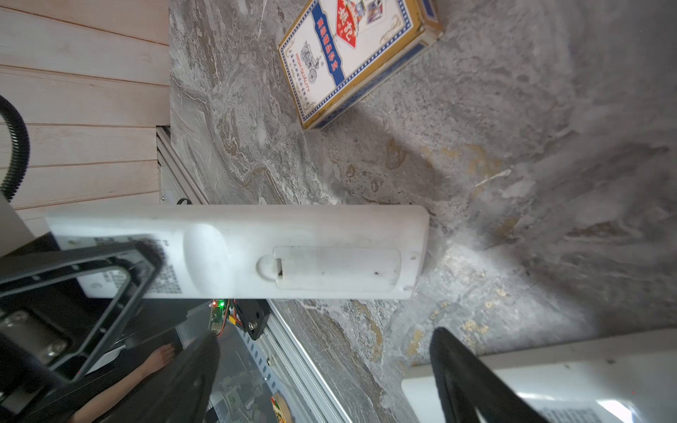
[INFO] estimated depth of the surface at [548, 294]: 10.3 cm
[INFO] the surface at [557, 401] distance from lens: 9.5 cm
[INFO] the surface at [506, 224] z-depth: 10.9 cm
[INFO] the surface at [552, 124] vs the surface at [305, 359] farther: the surface at [305, 359]
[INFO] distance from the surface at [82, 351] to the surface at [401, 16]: 21.4 cm
